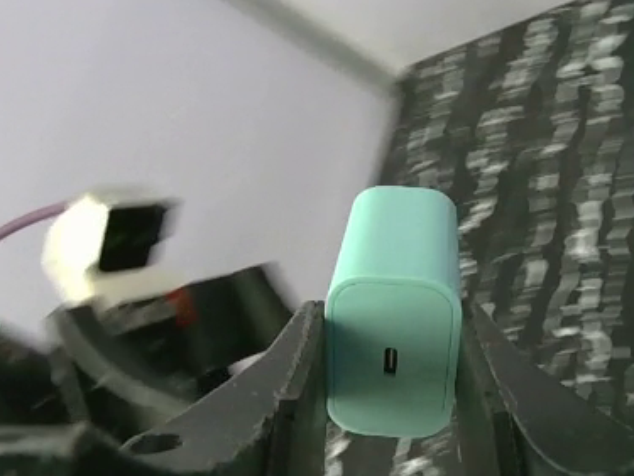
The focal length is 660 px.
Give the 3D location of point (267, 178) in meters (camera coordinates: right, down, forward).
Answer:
(-0.067, -0.084, 0.949)

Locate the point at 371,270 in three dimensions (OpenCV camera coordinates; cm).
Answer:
(1.1, 0.6, 12.9)

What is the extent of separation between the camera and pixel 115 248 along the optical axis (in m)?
0.356

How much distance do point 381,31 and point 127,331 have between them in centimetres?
72.0

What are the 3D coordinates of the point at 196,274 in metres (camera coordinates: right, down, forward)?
(-0.154, 0.048, 0.894)

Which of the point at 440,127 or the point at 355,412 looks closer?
the point at 355,412

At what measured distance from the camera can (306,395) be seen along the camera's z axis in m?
0.109

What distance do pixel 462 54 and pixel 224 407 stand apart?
2.856 ft

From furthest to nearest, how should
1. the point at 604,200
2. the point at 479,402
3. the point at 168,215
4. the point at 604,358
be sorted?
the point at 604,200, the point at 604,358, the point at 168,215, the point at 479,402

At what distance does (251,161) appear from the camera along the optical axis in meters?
0.936

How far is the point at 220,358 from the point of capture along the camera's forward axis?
0.366m

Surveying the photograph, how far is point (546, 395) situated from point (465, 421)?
35mm

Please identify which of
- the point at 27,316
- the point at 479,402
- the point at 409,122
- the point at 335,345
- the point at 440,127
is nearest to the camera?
the point at 479,402

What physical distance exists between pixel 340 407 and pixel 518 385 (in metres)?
0.050

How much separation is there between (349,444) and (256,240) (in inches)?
12.25

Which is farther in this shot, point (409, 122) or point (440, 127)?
point (409, 122)

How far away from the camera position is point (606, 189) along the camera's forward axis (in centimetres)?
59.9

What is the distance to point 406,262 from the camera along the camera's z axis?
0.431 ft

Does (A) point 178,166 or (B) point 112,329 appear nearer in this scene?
(B) point 112,329

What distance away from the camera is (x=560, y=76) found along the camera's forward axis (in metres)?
0.710

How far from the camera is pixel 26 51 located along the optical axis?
799mm

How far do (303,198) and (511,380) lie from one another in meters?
0.885

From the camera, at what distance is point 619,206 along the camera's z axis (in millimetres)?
579
